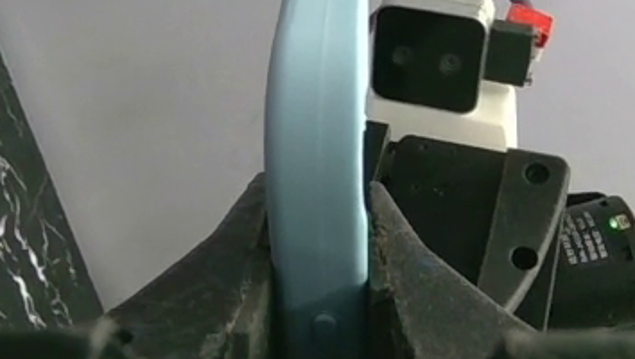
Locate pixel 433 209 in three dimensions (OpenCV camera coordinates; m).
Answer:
(0.039, 0.009, 0.263)

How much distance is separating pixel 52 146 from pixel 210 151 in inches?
5.88

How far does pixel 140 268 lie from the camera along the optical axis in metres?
0.80

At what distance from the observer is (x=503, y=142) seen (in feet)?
0.94

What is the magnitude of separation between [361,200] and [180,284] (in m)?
0.02

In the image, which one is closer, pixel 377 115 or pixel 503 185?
pixel 503 185

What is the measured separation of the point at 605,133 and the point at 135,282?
487 millimetres

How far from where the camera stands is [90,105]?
0.75 m

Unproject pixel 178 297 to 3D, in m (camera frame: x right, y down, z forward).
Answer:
(-0.016, 0.013, 0.090)

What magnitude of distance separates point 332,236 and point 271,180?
0.01 metres

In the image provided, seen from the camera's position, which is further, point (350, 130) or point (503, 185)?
point (503, 185)

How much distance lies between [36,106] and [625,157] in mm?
560

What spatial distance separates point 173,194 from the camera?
2.557 ft

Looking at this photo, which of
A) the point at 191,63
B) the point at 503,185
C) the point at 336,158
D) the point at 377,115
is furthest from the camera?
the point at 191,63

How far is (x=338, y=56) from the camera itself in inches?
3.89

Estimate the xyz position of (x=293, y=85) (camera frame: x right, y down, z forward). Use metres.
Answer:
(-0.003, -0.012, 0.097)

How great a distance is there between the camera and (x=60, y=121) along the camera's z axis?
75.1cm

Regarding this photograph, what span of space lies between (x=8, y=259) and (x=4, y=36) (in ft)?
0.70

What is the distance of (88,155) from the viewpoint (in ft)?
2.52

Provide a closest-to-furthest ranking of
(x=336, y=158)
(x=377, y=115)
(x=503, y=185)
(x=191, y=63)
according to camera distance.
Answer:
(x=336, y=158) < (x=503, y=185) < (x=377, y=115) < (x=191, y=63)

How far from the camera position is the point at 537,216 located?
247 mm

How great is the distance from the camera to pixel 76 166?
2.494ft

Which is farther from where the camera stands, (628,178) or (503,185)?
(628,178)
